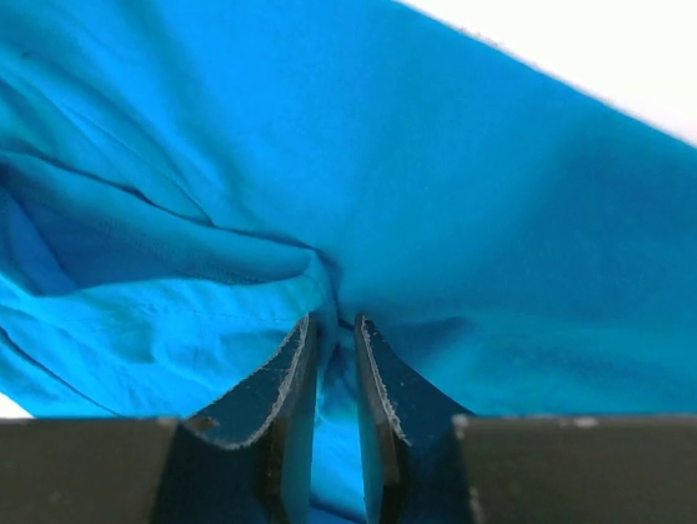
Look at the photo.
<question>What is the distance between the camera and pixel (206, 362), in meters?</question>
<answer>0.175 metres</answer>
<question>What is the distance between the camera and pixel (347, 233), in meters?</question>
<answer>0.150 metres</answer>
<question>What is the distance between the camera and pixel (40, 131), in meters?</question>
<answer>0.180 metres</answer>
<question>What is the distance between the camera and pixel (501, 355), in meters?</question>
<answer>0.143 metres</answer>
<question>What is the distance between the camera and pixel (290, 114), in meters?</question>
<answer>0.146 metres</answer>
